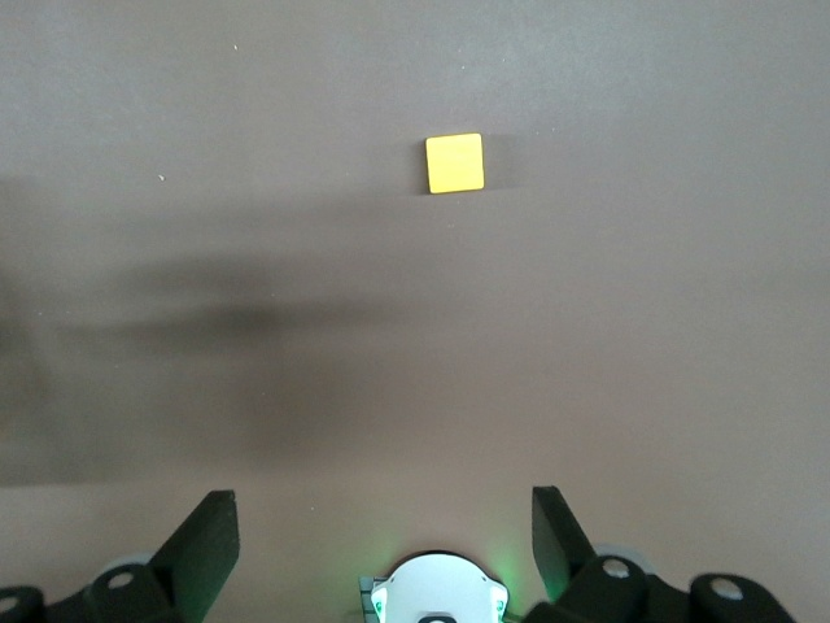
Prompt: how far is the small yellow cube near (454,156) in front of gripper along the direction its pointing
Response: Only counting the approach direction, the small yellow cube near (454,156) is forward of the fingertip plane by 32.6 centimetres.

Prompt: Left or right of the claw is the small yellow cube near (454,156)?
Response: With respect to the fingers, the small yellow cube near (454,156) is located on the right.

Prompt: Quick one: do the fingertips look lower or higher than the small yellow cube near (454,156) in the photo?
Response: In the photo, the fingertips appear lower than the small yellow cube near (454,156).

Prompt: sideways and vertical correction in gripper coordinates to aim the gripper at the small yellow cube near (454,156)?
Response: In gripper coordinates, pointing the fingers straight at the small yellow cube near (454,156) calls for a shift of 4.8 centimetres right and 17.0 centimetres up.

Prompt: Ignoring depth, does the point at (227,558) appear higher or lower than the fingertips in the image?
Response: The point at (227,558) is lower in the image.

